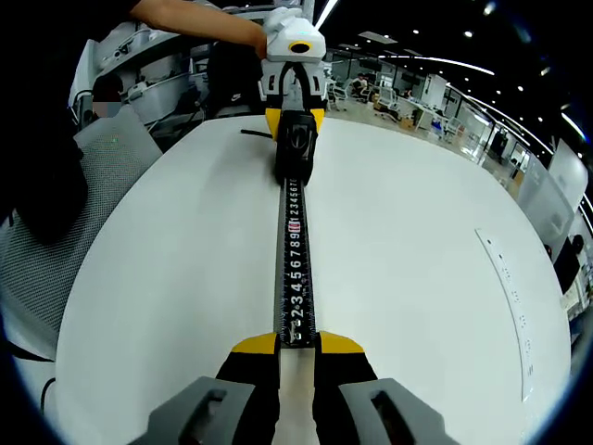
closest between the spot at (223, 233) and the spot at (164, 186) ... the spot at (223, 233)
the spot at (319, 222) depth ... 21 centimeters
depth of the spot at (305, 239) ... 17 centimeters
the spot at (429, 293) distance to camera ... 15 centimeters
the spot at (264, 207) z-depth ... 22 centimeters
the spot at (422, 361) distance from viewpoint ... 11 centimeters
